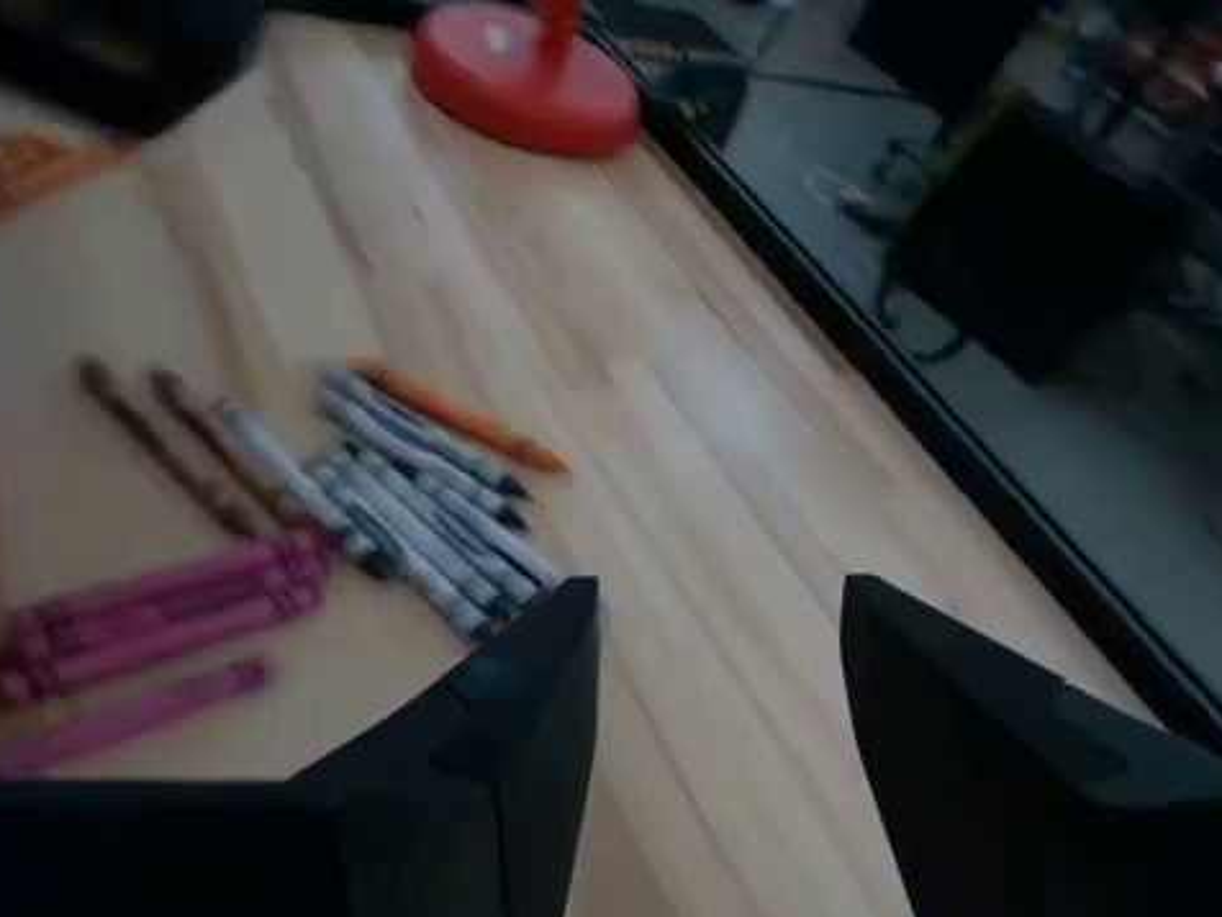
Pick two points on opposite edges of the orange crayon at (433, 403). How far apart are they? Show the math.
True size ≈ 9.2 cm
Edge pixels: (355, 362), (562, 471)
Apparent size = √((562 - 355)² + (471 - 362)²) = 234 px
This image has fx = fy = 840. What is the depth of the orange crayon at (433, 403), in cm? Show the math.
Depth = focal length × true size / apparent size = 840 × 9.2 / 234 = 33.0 cm
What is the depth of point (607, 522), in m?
0.321
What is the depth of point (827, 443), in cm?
41.0
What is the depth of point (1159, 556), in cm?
200.7
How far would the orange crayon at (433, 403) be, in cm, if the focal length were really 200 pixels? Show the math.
Depth = focal length × true size / apparent size = 200 × 9.2 / 234 = 7.9 cm
